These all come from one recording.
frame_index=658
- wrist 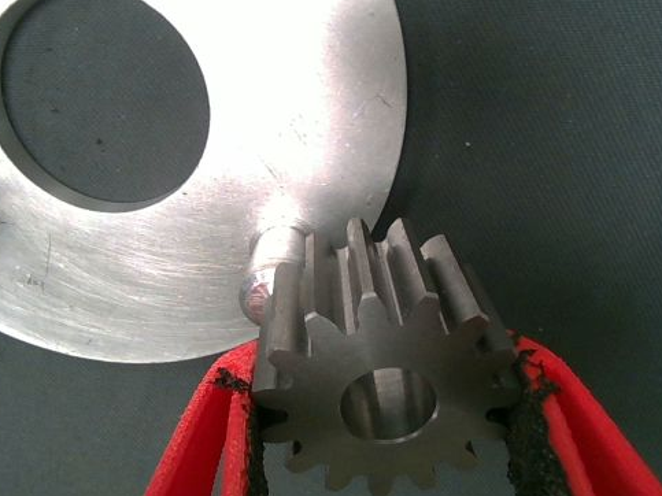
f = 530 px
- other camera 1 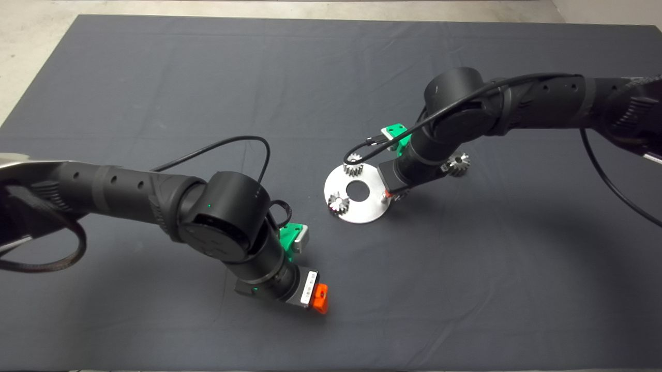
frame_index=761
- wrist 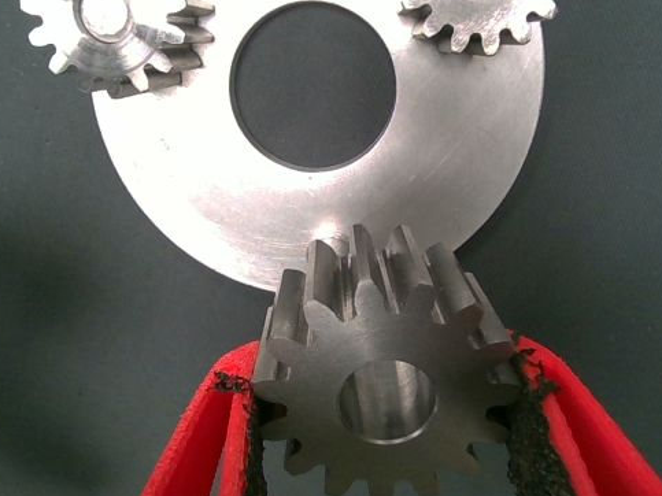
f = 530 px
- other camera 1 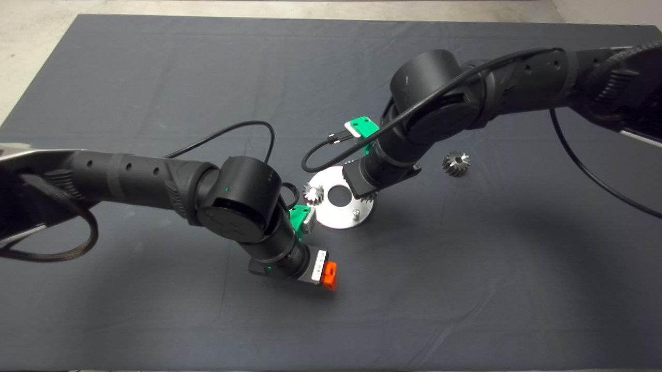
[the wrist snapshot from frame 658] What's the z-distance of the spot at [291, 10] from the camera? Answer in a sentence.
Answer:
The distance from the camera to the spot at [291, 10] is 4.2in.
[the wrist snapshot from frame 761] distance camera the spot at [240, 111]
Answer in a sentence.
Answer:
The z-distance from the camera to the spot at [240, 111] is 6.5in.
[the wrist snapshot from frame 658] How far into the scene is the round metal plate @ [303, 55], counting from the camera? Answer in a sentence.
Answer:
Measured from the camera, the round metal plate @ [303, 55] is 4.3in away.
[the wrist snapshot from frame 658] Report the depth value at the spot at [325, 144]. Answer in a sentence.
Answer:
The range from the camera to the spot at [325, 144] is 4.6in.
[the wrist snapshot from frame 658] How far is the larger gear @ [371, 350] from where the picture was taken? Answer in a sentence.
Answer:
Relative to the camera, the larger gear @ [371, 350] sits at a depth of 3.0in.
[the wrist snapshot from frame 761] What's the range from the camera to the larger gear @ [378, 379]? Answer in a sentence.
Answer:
The larger gear @ [378, 379] appears at a camera distance of 3.7in.
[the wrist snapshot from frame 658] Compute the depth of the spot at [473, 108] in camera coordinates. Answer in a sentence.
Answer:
The image puts the spot at [473, 108] at a depth of 4.8in.
